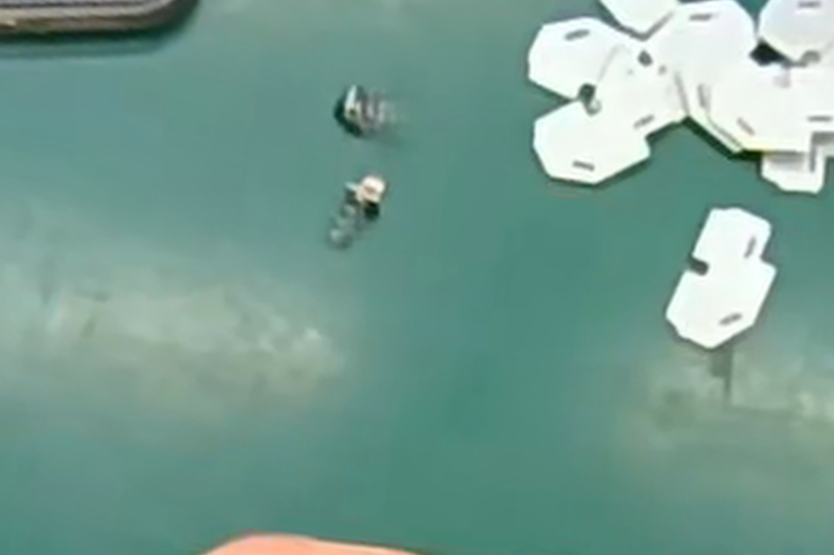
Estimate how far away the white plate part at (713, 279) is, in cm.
32.2
